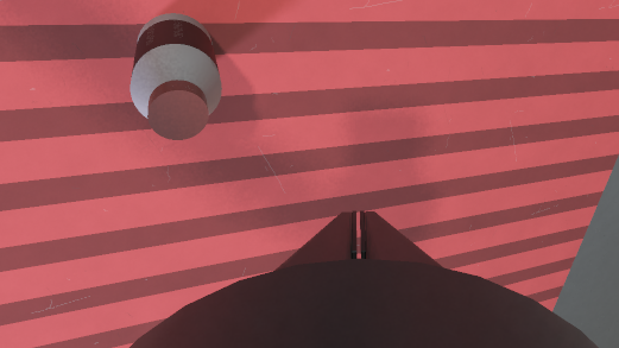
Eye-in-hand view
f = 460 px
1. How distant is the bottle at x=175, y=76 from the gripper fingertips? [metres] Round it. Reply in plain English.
Straight-line range from the fingertips to the bottle at x=175, y=76: 0.14 metres.
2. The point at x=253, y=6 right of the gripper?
No
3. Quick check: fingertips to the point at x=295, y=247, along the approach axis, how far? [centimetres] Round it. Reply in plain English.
In the gripper's forward direction, the gap from the tips to the point at x=295, y=247 measures 27 centimetres.
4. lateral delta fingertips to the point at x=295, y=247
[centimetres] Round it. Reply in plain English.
Seen from the wrist camera, the point at x=295, y=247 is offset from the fingertips by 6 centimetres left.
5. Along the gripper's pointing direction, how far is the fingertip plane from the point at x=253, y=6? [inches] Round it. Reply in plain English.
The forward offset of the point at x=253, y=6 from the gripper's fingertips along the gripper's axis is 7 inches.
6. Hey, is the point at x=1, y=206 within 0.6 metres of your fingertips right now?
Yes
